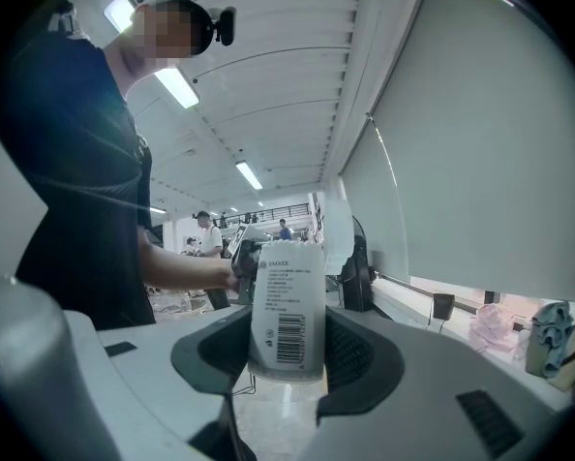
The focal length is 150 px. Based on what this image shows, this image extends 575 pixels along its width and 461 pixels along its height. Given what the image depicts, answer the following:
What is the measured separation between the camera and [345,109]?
1586 mm

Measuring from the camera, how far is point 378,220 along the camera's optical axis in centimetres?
188.6

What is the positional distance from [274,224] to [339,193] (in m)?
2.266

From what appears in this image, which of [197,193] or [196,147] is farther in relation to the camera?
[197,193]

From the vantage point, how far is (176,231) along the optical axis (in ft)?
13.901

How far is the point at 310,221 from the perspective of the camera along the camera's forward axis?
15.434 feet

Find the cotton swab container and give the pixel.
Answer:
(288, 314)

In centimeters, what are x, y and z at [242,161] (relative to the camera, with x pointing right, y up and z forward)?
(-76.0, 117.2, 229.6)

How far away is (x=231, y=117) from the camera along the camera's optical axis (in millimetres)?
1660

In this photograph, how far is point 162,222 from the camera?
13.552 feet

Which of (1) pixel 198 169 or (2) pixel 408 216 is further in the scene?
(1) pixel 198 169

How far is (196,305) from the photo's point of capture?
1.774 metres

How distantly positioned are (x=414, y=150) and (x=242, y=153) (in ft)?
8.527

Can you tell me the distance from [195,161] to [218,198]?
192.4 centimetres

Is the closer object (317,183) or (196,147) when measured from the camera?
(196,147)

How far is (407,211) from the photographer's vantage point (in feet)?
4.107

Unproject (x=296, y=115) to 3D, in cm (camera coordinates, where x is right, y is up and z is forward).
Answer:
(13.0, 168.5, 183.7)

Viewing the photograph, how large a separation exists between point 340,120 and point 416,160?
4.451 ft
